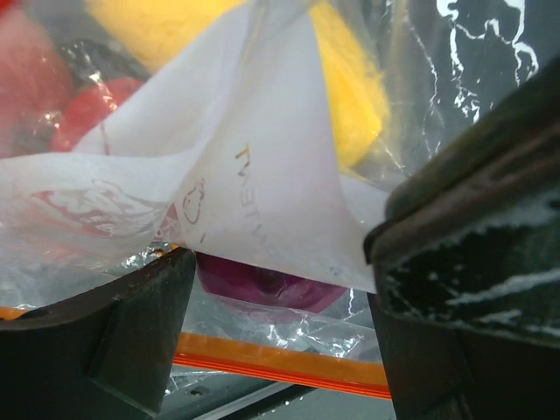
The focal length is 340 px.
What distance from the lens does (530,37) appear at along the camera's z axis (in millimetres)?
223

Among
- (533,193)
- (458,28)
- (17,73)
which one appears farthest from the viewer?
(458,28)

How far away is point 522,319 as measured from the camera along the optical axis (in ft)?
0.107

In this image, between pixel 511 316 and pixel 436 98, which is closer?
pixel 511 316

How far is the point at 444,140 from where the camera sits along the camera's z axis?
223 mm

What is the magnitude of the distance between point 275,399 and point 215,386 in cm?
4.4

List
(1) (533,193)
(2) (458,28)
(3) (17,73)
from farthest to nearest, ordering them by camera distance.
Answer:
(2) (458,28) > (3) (17,73) > (1) (533,193)

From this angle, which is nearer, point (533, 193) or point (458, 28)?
point (533, 193)

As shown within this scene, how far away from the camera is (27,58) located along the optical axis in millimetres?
137

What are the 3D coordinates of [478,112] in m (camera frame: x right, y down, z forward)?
(0.131, -0.067, 0.224)

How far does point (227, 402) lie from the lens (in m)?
0.232

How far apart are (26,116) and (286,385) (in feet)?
0.716

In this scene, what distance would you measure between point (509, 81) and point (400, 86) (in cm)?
8.3

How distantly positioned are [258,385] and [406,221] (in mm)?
233

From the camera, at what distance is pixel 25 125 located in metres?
0.138

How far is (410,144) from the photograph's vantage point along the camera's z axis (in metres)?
0.217

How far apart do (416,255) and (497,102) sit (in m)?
0.245

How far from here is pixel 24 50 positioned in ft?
0.450

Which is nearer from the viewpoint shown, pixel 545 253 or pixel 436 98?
pixel 545 253

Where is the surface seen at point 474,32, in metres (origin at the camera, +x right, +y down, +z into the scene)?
(0.121, -0.113, 0.211)

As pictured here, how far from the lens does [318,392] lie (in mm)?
240

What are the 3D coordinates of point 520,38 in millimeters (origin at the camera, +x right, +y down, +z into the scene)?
(156, -115, 221)

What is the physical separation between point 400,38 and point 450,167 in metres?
0.200
